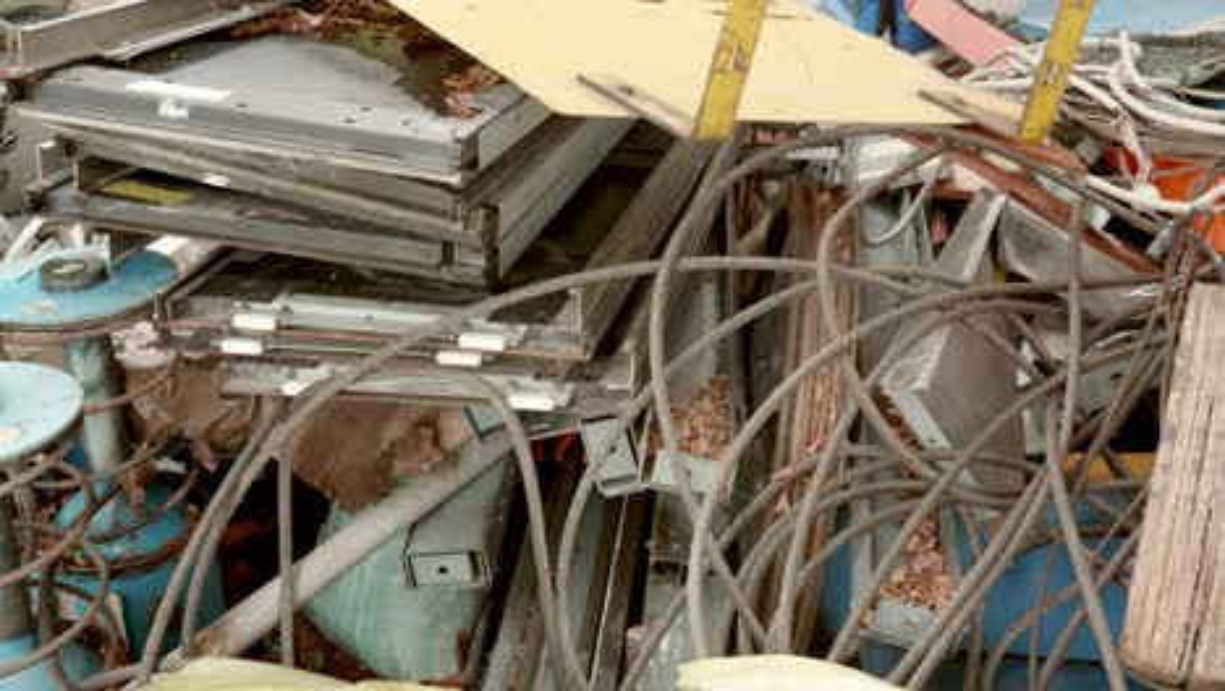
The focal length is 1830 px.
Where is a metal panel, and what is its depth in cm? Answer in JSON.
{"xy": [291, 108], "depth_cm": 232.5}
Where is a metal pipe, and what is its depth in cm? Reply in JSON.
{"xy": [346, 550], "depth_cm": 255.6}
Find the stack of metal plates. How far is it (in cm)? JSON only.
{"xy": [315, 155], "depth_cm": 230.5}
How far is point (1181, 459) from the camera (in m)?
2.067
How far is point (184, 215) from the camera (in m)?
2.427
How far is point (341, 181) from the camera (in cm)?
237.1
